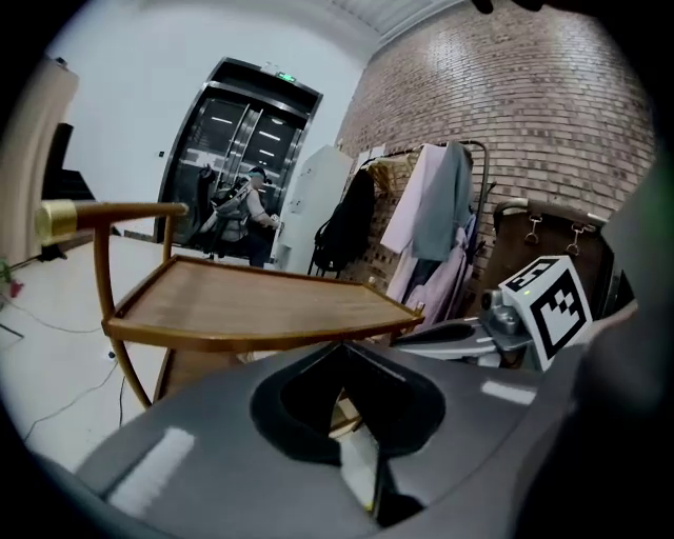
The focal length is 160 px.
[INFO] farther object (the surface at [359, 260] | the surface at [259, 158]): surface at [259, 158]
[INFO] farther object (the surface at [278, 235] | the surface at [396, 327]): surface at [278, 235]
[INFO] farther object (the surface at [221, 238] | the surface at [315, 184]): surface at [315, 184]
[INFO] depth to the surface at [298, 255] (m): 1.83
[INFO] Euclidean distance the surface at [396, 327] to the surface at [278, 235] (m): 1.71
